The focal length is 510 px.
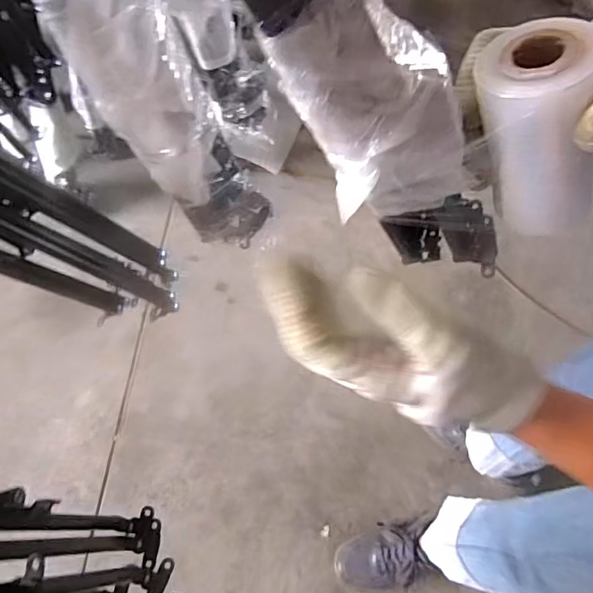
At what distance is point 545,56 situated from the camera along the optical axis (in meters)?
0.228

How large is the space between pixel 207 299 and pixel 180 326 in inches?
3.31

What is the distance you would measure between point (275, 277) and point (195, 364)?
870 millimetres

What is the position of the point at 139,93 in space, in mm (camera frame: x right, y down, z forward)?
(-96, -124, 313)

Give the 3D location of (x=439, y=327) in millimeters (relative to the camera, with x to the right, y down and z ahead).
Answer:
(66, 14, 236)

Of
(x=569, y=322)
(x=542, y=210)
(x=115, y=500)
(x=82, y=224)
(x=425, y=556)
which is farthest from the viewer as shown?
(x=569, y=322)

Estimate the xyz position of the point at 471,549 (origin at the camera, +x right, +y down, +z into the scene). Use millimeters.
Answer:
(257, 371, 760)

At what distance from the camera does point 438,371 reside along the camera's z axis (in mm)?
239

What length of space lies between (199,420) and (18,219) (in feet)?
2.356

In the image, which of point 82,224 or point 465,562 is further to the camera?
point 465,562

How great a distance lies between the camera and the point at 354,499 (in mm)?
1027

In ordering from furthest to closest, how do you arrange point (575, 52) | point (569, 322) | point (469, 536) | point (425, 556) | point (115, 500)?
point (569, 322)
point (115, 500)
point (425, 556)
point (469, 536)
point (575, 52)

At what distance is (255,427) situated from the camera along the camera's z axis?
1063mm

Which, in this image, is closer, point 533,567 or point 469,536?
point 533,567

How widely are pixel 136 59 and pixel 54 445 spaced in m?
0.913

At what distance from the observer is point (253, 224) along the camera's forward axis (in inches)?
18.63

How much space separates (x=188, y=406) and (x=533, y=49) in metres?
0.930

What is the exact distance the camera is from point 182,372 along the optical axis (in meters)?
1.064

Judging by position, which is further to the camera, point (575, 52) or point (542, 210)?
point (542, 210)

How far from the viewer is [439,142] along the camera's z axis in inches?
9.64

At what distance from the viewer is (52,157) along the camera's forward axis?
1059mm

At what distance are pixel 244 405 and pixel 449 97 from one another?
921 mm

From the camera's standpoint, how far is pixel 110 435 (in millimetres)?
1034
